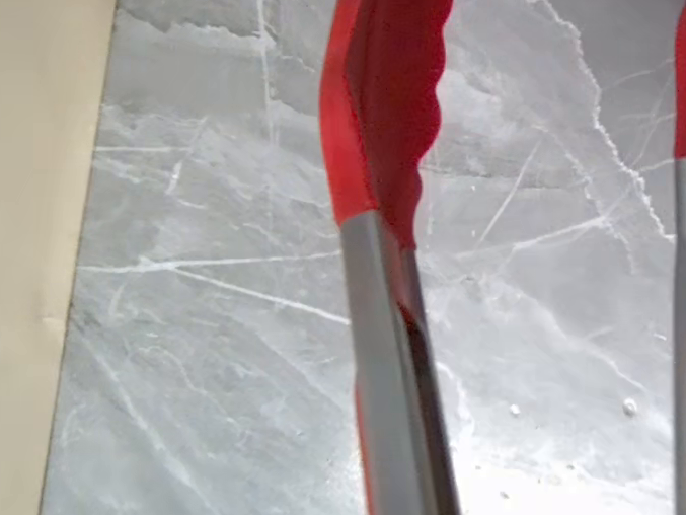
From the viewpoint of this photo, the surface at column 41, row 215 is 26.1 cm away.
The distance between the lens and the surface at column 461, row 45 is 19.6 cm.
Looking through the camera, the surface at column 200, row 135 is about 24.6 cm away.
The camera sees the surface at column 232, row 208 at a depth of 24.4 cm.
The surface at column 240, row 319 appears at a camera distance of 25.0 cm.
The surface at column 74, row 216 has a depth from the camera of 27.1 cm.
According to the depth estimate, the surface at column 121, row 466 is 28.4 cm from the camera.
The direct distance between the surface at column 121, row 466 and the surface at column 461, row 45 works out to 18.9 cm.
